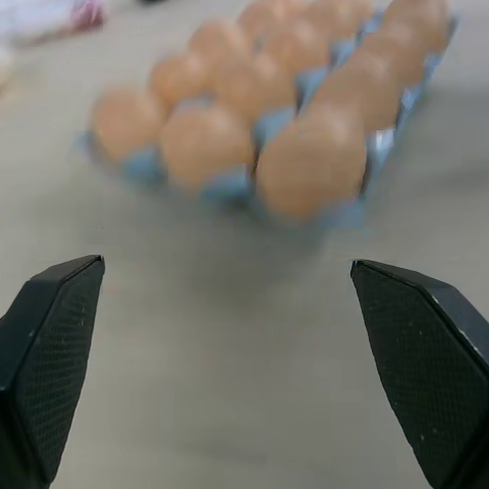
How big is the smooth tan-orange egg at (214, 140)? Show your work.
Physical span ≈ 3.7 cm
Edge pixels: (163, 161), (248, 128)
Span in the image = √((248 − 163)² + (161 − 128)²) = 91 px
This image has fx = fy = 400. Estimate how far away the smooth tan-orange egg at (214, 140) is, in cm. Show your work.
Depth = focal length × physical span ÷ span in the image = 400 × 3.7 ÷ 91 = 16.3 cm
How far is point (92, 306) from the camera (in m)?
0.092
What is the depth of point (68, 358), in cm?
7.5
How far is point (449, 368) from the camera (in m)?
0.065
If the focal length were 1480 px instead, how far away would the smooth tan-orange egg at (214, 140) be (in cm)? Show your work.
Depth = focal length × physical span ÷ span in the image = 1480 × 3.7 ÷ 91 = 60.2 cm
